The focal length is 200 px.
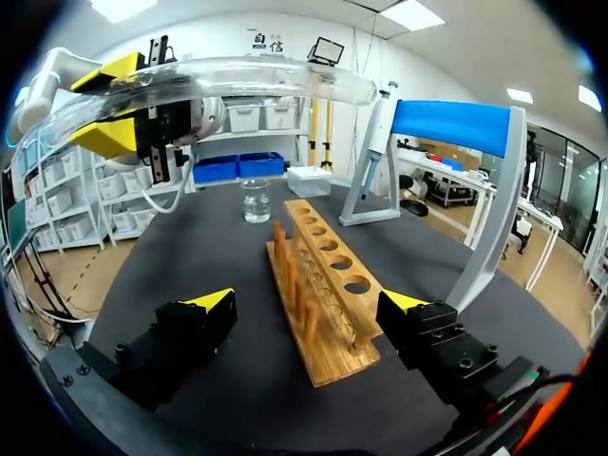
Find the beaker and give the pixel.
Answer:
(255, 201)

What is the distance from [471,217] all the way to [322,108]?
2.771m

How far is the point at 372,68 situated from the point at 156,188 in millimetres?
3082

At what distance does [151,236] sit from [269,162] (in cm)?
146.2

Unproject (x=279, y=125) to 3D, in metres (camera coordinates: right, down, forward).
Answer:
(-0.254, -0.856, 1.635)

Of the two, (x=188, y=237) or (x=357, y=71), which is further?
(x=357, y=71)

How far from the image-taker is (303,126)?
6.820 ft

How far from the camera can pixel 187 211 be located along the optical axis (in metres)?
0.489

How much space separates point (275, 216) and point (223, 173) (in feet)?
4.609

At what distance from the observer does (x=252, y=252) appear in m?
0.333

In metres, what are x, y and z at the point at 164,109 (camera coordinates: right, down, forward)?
(-0.114, -0.089, 0.110)

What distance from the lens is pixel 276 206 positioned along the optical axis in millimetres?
517

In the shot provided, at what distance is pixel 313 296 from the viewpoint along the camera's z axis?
22.7 centimetres

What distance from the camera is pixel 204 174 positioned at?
5.179ft

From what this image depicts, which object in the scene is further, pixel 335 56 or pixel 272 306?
pixel 335 56

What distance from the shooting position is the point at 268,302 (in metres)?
0.234

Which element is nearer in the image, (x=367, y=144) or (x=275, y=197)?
(x=367, y=144)

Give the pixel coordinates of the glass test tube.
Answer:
(238, 77)

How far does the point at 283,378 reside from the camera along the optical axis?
0.144 m
